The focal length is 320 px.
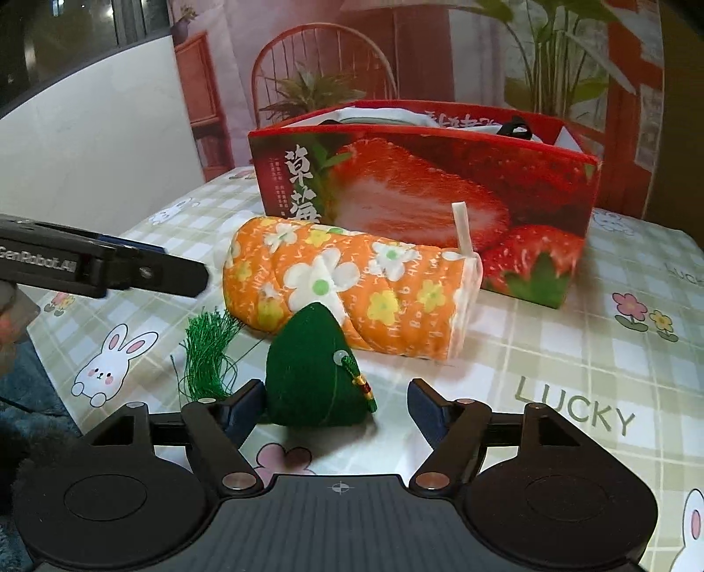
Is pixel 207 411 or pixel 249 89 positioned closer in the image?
pixel 207 411

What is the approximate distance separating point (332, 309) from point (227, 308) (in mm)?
103

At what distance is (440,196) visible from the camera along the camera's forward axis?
23.7 cm

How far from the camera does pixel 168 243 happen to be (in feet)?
1.41

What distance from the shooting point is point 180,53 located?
0.74 metres

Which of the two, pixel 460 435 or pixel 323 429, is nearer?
pixel 460 435

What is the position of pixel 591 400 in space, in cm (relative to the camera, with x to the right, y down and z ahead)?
(17.3, 6.4, 16.5)

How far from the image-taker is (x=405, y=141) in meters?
0.22

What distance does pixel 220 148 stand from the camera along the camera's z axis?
0.94 m

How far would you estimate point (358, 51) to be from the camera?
20.84 inches

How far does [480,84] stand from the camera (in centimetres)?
45.0

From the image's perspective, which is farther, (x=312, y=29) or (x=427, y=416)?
(x=312, y=29)

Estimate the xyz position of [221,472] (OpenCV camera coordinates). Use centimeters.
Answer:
(-2.4, 3.4, 5.9)

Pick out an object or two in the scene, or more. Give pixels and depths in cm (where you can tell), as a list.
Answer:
- green tassel (207, 357)
- green pyramid-shaped sachet (313, 379)
- orange flowered cloth roll (352, 291): 22.6 cm
- white wall (88, 154): 83.5 cm
- red strawberry box (440, 185): 23.1 cm
- green-checked cloth (572, 352): 19.9 cm

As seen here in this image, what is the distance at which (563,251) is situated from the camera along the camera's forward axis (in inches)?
8.02

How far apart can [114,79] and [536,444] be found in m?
1.40

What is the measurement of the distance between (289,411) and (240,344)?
0.14 metres

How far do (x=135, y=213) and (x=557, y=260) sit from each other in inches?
51.55
